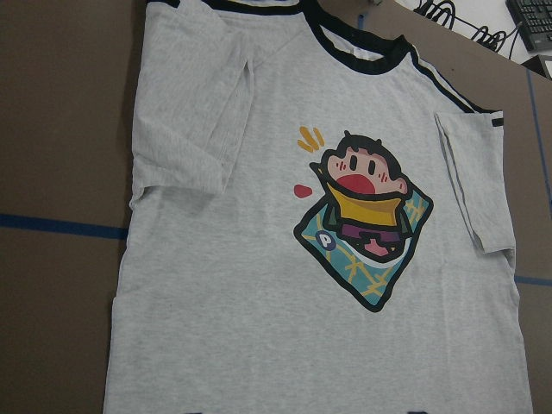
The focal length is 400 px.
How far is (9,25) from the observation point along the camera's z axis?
1.107 feet

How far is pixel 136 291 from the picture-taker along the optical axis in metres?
0.33

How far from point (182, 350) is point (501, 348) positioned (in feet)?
1.40

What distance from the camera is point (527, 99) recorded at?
2.362 ft

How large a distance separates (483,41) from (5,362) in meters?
0.91

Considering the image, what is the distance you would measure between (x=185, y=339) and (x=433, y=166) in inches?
15.62

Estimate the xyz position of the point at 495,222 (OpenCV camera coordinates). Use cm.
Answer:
(31.1, 1.8, 56.9)

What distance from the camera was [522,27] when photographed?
0.98 meters

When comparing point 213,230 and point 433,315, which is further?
point 433,315

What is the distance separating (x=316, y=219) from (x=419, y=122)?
0.24 m

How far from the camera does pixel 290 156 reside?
1.441 ft

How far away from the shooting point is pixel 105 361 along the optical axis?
0.31 m

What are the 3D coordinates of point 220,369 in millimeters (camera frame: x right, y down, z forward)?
(-49, 139, 349)

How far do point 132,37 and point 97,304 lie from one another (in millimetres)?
253

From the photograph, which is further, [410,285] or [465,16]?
[465,16]

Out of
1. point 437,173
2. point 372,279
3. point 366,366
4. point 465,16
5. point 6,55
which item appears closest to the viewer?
point 6,55

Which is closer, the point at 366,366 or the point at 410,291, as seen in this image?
the point at 366,366

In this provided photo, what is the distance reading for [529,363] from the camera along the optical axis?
548mm

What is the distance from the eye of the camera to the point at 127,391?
311 millimetres

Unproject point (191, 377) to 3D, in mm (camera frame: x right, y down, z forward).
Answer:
(-71, 141, 336)

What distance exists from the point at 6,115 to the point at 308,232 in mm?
290

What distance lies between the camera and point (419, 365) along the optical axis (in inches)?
17.89

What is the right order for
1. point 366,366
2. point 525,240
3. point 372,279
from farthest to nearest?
point 525,240 → point 372,279 → point 366,366
